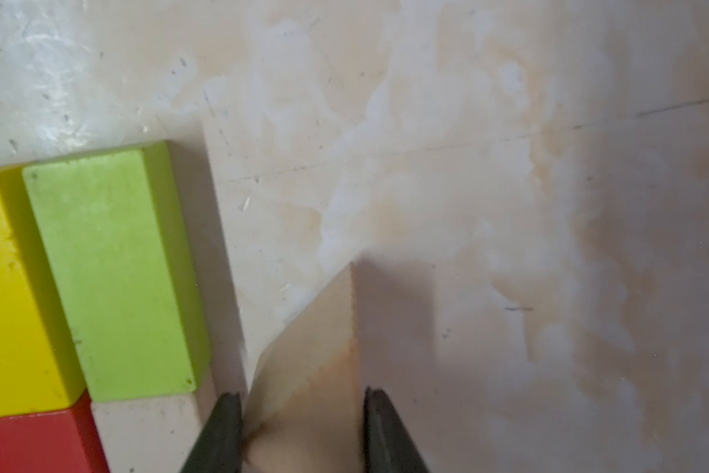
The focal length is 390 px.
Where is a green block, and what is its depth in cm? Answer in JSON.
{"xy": [116, 274], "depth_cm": 9.6}
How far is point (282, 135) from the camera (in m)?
0.101
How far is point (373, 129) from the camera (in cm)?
10.0
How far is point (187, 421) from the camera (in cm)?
10.8
